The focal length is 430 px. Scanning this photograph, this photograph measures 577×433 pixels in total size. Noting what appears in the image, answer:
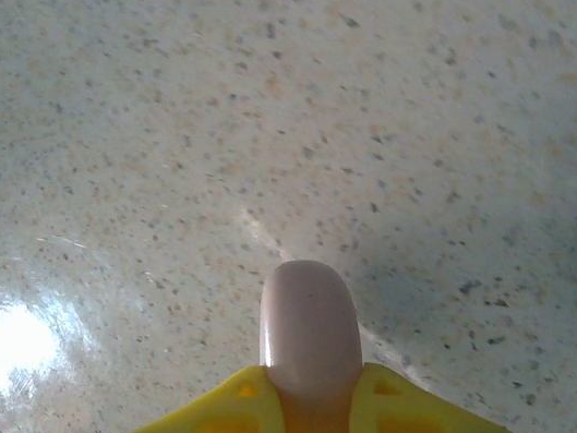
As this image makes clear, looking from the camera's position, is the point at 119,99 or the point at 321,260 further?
the point at 119,99

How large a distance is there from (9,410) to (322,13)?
1.080ft

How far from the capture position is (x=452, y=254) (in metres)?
0.116

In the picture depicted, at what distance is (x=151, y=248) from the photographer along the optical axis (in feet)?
0.612

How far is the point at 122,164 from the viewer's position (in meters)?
0.188

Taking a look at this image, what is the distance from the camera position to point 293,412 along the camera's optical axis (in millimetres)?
72

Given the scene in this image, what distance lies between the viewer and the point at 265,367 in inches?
3.38

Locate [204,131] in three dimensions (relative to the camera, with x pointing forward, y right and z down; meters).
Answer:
(0.159, -0.030, -0.031)

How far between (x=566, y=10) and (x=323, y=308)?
8.6 centimetres

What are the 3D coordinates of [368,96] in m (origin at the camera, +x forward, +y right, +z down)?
(0.123, 0.023, -0.034)

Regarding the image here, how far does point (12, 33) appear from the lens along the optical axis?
0.717ft

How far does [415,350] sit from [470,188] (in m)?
0.051

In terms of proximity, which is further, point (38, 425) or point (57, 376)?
point (38, 425)

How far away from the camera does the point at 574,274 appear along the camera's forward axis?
10.0 cm

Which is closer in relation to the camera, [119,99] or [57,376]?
[119,99]

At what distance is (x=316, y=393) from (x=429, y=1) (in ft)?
0.325

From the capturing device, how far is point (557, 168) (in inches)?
3.89

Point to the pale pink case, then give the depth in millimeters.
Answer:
(310, 339), 83 millimeters
